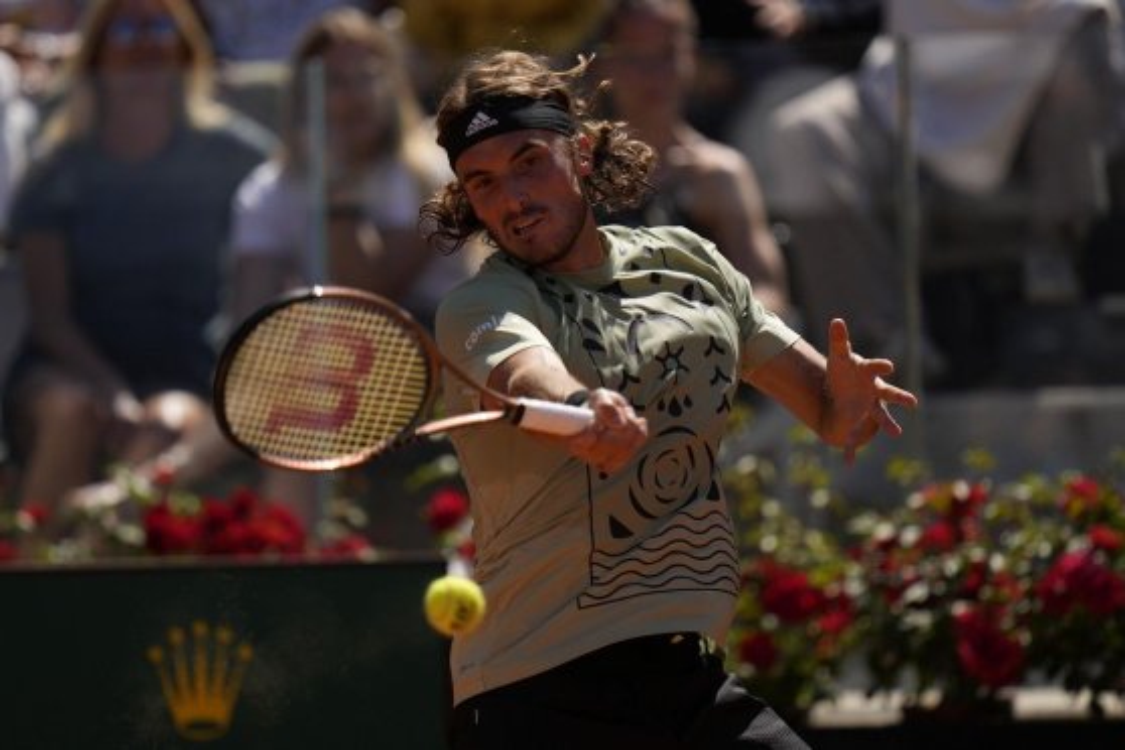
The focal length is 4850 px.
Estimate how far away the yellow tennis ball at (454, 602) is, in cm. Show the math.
Edge pixels: (423, 605), (486, 605)
Physical span ~ 10.1 cm
Apparent span = 486 - 423 = 63 px
Depth = focal length * physical span / apparent span = 4850 * 10.1 / 63 = 777.5 cm
